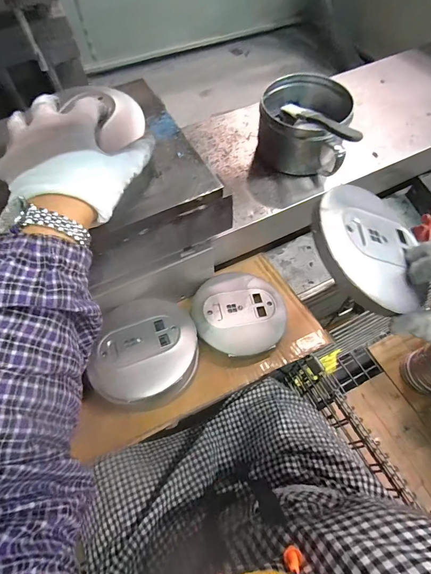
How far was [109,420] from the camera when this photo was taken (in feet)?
1.310

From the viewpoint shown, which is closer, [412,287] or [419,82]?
[412,287]

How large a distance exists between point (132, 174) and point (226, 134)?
1.098 feet

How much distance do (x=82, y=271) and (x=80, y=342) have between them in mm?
64

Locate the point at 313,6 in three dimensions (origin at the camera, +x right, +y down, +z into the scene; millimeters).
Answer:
(272, -778, 884)

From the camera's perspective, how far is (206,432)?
2.040ft

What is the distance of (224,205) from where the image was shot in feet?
1.212

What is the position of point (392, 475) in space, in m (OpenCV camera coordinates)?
(0.344, 0.366, 0.620)

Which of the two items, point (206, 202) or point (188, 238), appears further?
point (188, 238)

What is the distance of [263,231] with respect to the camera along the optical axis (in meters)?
0.477

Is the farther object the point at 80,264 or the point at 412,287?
the point at 412,287

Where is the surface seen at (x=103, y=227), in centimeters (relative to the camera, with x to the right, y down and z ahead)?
(-11.6, -6.1, 33.0)

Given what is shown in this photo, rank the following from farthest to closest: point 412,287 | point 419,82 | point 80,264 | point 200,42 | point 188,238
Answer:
point 200,42
point 419,82
point 188,238
point 412,287
point 80,264

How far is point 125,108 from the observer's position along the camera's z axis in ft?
1.056

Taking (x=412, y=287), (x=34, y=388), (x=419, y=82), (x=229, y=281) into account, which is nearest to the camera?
(x=34, y=388)

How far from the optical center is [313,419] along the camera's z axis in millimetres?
619

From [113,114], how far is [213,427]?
0.558 meters

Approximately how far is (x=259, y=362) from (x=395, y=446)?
0.797 metres

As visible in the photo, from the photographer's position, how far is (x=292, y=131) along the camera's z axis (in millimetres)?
454

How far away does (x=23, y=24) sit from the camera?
245mm

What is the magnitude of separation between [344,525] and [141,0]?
4.078 ft

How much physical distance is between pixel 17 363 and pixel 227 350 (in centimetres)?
27.0

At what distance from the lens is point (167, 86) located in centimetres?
88.4
